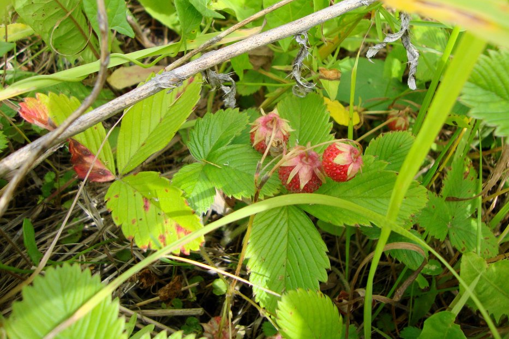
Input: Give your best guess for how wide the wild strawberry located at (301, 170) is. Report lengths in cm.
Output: 1.3 cm
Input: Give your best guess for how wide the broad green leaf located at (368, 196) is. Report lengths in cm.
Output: 2.2 cm
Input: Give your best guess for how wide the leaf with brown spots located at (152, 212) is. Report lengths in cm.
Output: 2.1 cm
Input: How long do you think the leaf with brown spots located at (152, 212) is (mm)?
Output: 33 mm
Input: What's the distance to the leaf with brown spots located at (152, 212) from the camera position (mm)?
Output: 166 mm
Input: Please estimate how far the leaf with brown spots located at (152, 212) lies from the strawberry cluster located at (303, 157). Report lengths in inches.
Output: 1.9 in
